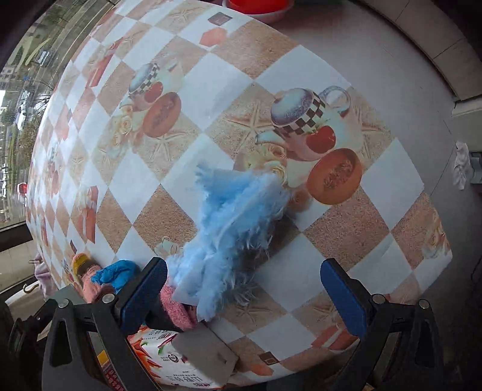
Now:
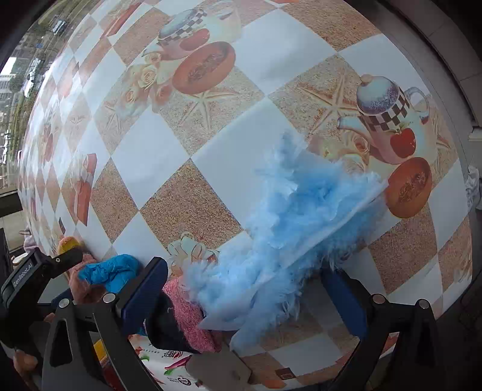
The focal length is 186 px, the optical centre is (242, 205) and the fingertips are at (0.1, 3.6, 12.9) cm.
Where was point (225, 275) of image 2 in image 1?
[187, 261]
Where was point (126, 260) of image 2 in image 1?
[126, 263]
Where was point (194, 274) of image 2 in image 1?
[169, 264]
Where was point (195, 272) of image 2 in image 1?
[170, 263]
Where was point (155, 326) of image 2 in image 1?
[150, 311]
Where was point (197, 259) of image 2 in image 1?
[172, 254]
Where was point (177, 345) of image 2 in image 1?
[165, 324]
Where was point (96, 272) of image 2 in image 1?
[104, 273]
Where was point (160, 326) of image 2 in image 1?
[152, 310]
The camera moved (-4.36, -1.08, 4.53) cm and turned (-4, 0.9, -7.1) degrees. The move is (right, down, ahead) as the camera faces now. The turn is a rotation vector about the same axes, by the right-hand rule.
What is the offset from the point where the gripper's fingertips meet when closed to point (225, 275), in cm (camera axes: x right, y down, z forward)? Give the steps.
In image 1: (187, 261)
Lens distortion: too large to triangulate
Depth by eye ~ 10.1 cm
Right of the camera ~ -1.0 cm
Down from the camera ~ 4.0 cm
Offset = (right, down, depth) - fingertips = (-1.0, 4.0, 10.1) - (0.1, 3.6, 12.9) = (-1.1, 0.4, -2.8) cm
Between the fingers? maybe
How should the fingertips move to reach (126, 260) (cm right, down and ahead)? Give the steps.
In image 1: (126, 263)
Lens distortion: noticeable, but triangulation still works here
Corrected for the turn = (126, 263) rotated by (4, -0.9, 7.1) degrees = (118, 235)
Shift in y = 235 - 260 = -25 px
Pixels from centre = 235 - 205 = 30 px
Depth = (focal length * move down - pixels from centre * move ahead) / shift = (186 * (-1.08) - 30 * 4.53) / (-25) = (-200.88 - 135.9) / (-25) = -336.78 / (-25) = 13.5 cm
Right of the camera ~ -10.2 cm
Down from the camera ~ 4.8 cm
Offset = (right, down, depth) - fingertips = (-10.2, 4.8, 13.5) - (0.1, 3.6, 12.9) = (-10.3, 1.2, 0.6) cm
Between the fingers? no
